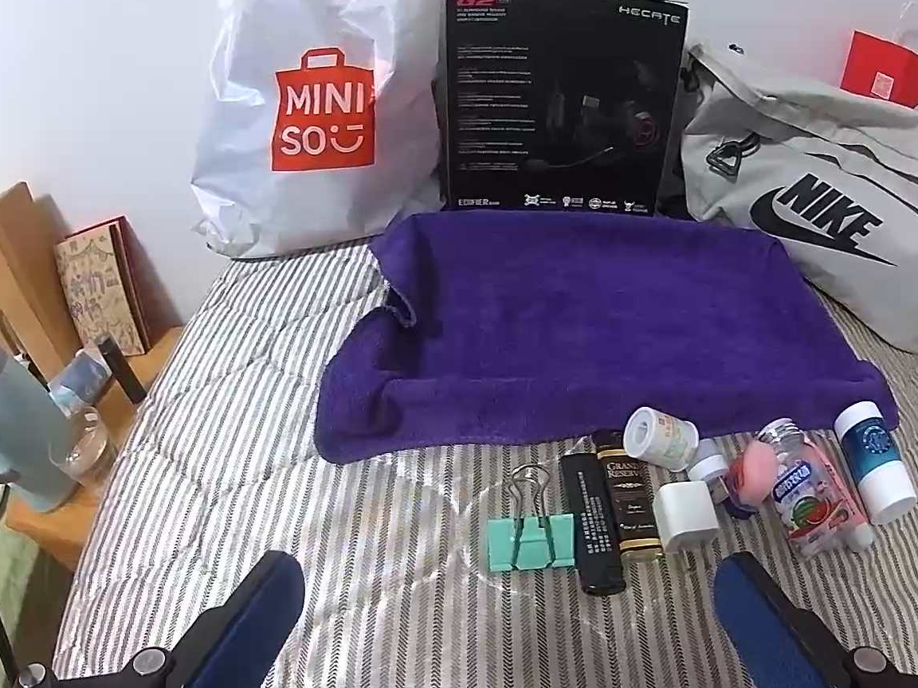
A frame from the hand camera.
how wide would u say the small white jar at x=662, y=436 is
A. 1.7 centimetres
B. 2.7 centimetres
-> B.
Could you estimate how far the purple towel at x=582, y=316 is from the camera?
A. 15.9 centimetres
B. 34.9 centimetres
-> B.
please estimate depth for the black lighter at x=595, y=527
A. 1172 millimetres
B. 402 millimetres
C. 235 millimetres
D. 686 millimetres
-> C.
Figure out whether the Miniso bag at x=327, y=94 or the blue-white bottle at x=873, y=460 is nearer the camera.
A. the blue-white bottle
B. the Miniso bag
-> A.
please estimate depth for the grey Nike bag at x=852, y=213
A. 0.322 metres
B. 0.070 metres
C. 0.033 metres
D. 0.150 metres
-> A.
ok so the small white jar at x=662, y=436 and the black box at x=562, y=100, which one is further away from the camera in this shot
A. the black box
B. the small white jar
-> A.
